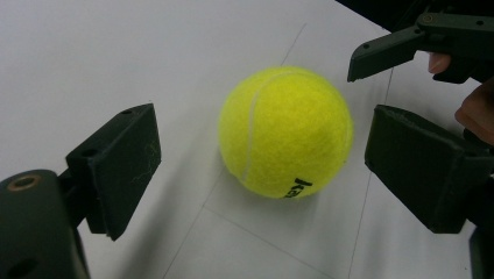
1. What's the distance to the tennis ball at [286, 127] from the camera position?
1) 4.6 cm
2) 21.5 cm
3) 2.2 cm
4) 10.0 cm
4
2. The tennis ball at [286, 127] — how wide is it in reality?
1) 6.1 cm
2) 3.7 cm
1
